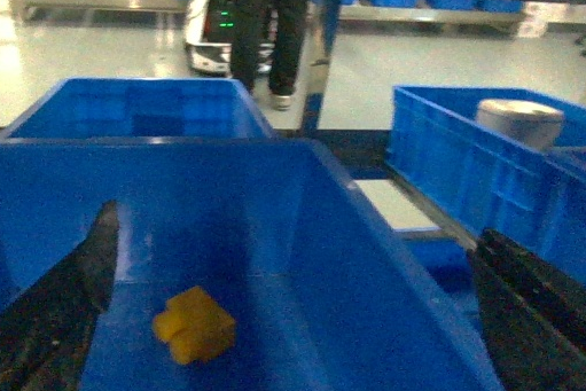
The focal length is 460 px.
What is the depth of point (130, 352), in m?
0.43
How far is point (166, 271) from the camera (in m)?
0.51
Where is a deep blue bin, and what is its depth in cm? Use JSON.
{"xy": [83, 108], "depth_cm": 86.7}
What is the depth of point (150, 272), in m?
0.51
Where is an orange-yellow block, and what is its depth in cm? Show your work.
Pixel: (197, 329)
Edges: (172, 297), (216, 355)
Size in the image = sqrt((216 - 172)**2 + (355 - 297)**2) = 73 px
Actual size ~ 7.0 cm
Depth = focal length * actual size / size in the image = 460 * 7.0 / 73 = 44.1 cm
